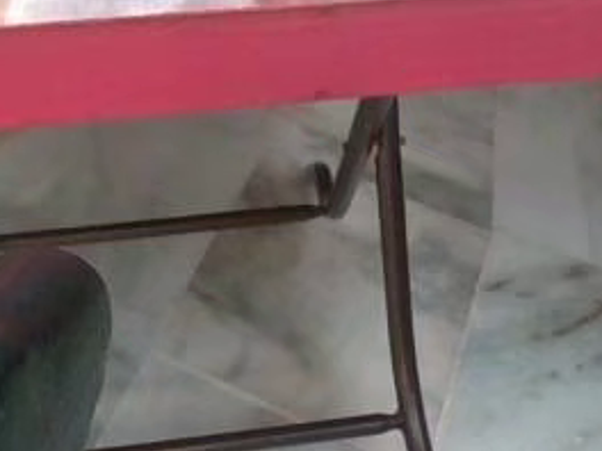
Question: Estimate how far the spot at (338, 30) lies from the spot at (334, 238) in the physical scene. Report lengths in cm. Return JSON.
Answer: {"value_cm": 89.9}

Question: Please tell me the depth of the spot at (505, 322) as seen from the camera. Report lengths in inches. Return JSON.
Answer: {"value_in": 38.5}

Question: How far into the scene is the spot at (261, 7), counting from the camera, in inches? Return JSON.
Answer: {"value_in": 6.0}

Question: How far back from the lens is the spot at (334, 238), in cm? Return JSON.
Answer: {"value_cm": 105.4}

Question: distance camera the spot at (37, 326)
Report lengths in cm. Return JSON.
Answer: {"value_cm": 8.4}

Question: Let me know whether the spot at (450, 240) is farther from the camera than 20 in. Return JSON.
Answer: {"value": true}

